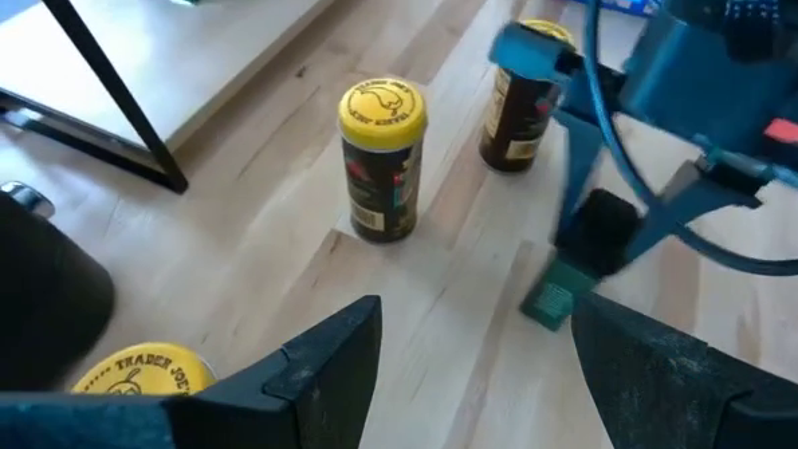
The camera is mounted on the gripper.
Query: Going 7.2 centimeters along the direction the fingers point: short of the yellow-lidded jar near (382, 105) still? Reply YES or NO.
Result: YES.
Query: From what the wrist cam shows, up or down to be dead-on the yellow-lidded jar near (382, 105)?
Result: Up.
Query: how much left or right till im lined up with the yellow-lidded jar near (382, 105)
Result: Left by 3.7 centimeters.
